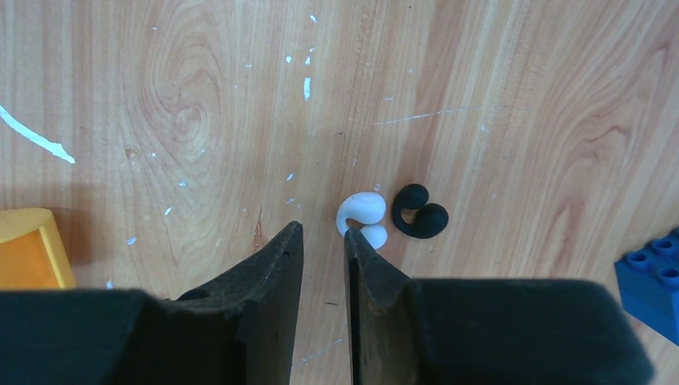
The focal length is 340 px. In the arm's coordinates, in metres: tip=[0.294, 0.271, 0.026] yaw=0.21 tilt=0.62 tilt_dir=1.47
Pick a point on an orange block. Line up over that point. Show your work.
Orange block: pixel (34, 261)
Where the gripper would land: (318, 222)
Offset right in the picture ≈ -0.102 m
Offset up in the picture ≈ 0.004 m
Picture right, in the arm's axes = (cos(yaw), sin(yaw)) = (cos(0.21), sin(0.21)) = (0.978, 0.208)
Picture up, in the arm's axes = (-sin(yaw), cos(yaw)) = (-0.208, 0.978)
Move = offset right × picture right + offset up × picture up = -0.102 × (0.978, 0.208) + 0.004 × (-0.208, 0.978) = (-0.101, -0.017) m
Goal = tip + move = (0.294, 0.271) + (-0.101, -0.017) = (0.193, 0.254) m
Distance to move = √((-0.101)² + (-0.017)²) = 0.102 m
Already lined up (within 0.02 m)? 0.102 ≥ 0.02, so no
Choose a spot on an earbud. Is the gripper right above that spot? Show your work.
Earbud: pixel (430, 222)
Where the gripper would land: (318, 222)
Offset right in the picture ≈ 0.050 m
Offset up in the picture ≈ 0.000 m
Picture right, in the arm's axes = (cos(yaw), sin(yaw)) = (cos(0.21), sin(0.21)) = (0.978, 0.208)
Picture up, in the arm's axes = (-sin(yaw), cos(yaw)) = (-0.208, 0.978)
Move = offset right × picture right + offset up × picture up = 0.050 × (0.978, 0.208) + 0.000 × (-0.208, 0.978) = (0.049, 0.010) m
Goal = tip + move = (0.294, 0.271) + (0.049, 0.010) = (0.343, 0.281) m
Distance to move = √(0.049² + 0.010²) = 0.050 m
Lined up (within 0.02 m)? 0.050 ≥ 0.02, so no
